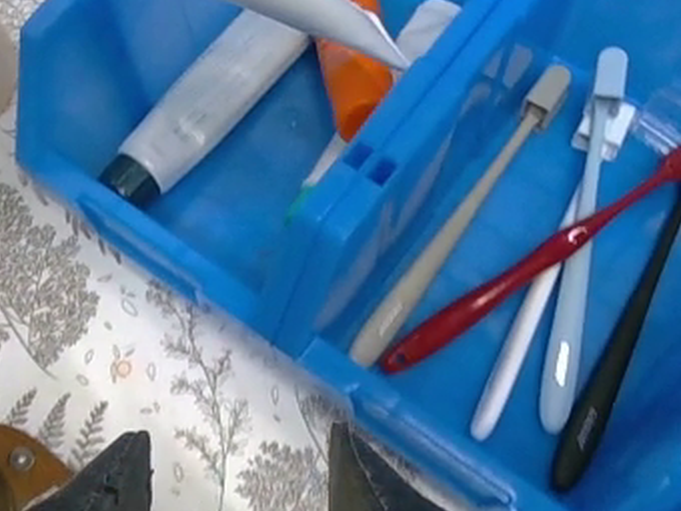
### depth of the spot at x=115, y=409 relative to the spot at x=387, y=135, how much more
2.8 in

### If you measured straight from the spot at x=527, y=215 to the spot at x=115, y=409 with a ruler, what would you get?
8.8 in

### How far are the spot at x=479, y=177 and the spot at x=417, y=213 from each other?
1.7 in

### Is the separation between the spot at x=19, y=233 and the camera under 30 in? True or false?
True

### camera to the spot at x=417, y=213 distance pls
15.2 in

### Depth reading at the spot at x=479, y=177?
16.1 in

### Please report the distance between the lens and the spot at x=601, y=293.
15.4 in

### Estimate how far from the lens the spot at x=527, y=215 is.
16.0 in

